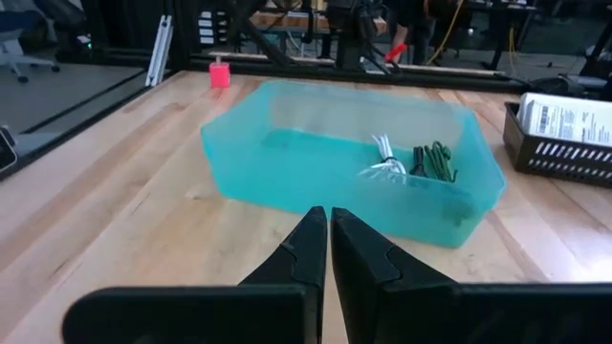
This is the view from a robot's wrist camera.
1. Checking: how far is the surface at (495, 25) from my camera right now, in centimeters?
348 cm.
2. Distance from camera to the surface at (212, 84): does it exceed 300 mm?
Yes.
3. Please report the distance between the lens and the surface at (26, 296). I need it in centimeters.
21 cm.
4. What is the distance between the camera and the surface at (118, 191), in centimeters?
31 cm.
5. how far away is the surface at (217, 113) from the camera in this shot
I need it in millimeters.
482 mm.
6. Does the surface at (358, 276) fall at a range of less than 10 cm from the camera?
Yes.
